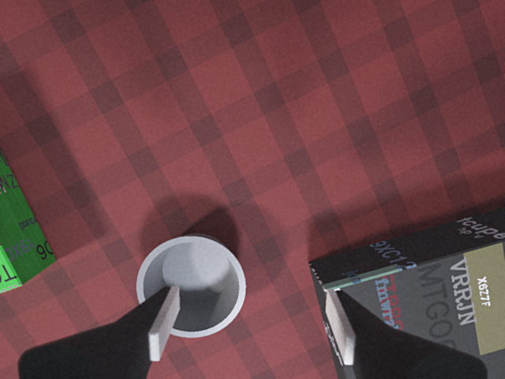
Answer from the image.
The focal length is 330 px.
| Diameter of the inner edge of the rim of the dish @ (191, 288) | 0.046 metres |
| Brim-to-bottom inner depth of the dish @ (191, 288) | 0.020 metres |
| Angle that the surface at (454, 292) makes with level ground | 0° |
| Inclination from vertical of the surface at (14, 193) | 0° |
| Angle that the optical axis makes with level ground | 80° |
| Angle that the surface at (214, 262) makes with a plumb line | 90° |
